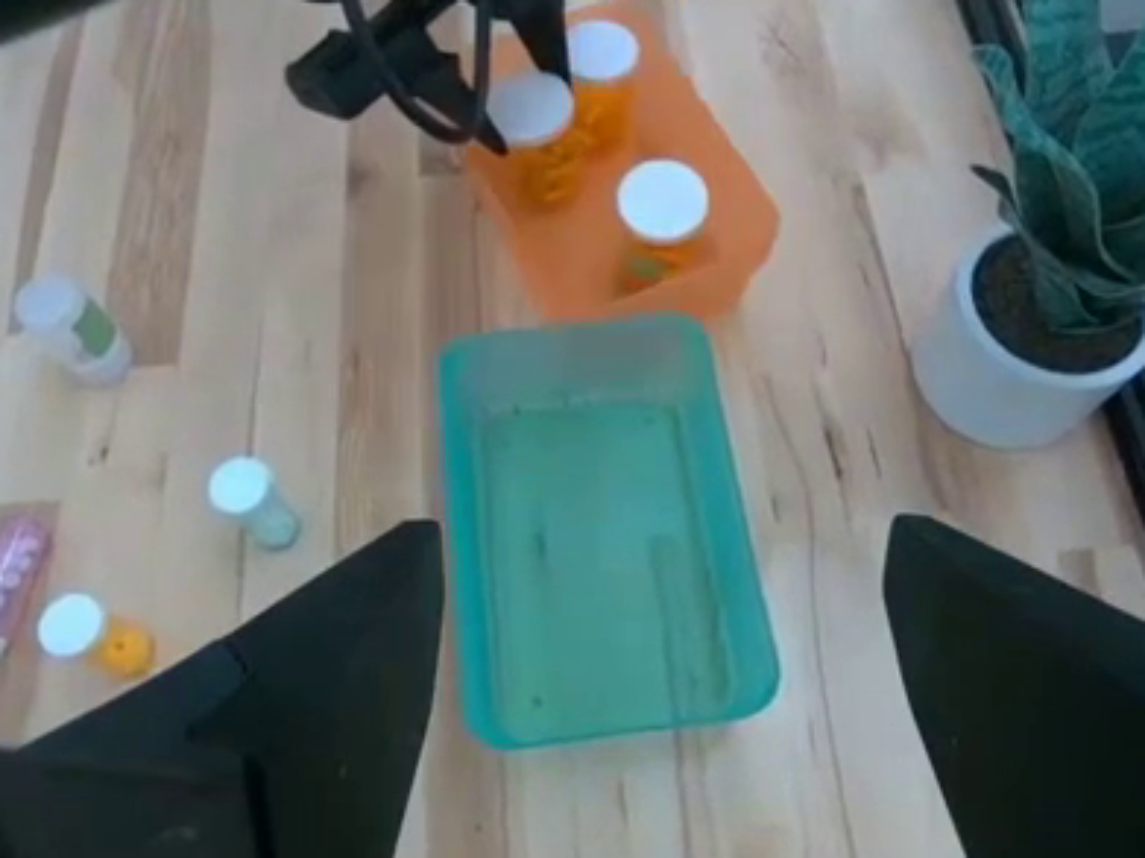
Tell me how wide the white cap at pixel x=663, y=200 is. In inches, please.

1.7 inches

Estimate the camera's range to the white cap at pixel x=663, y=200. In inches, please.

18.7 inches

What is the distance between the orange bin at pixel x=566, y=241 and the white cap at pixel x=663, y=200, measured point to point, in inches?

3.3 inches

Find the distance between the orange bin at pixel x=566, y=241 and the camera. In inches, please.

21.4 inches

